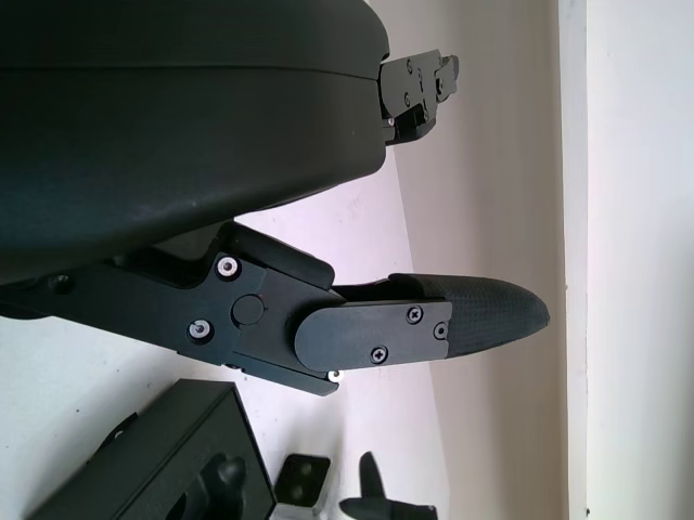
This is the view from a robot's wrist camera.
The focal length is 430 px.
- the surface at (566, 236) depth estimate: 54.3 cm
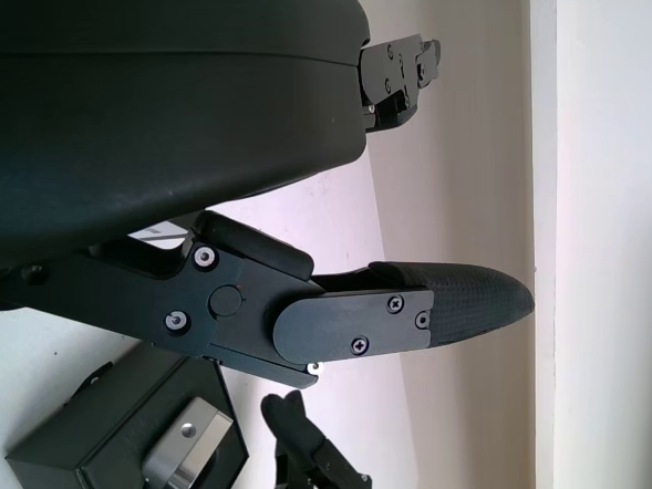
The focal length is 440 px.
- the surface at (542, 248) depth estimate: 57.2 cm
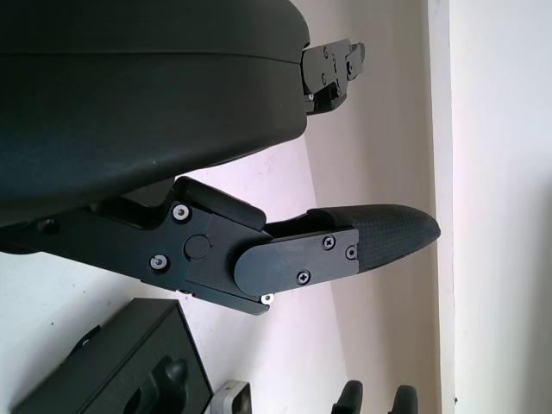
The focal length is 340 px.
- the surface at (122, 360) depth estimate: 16.2 cm
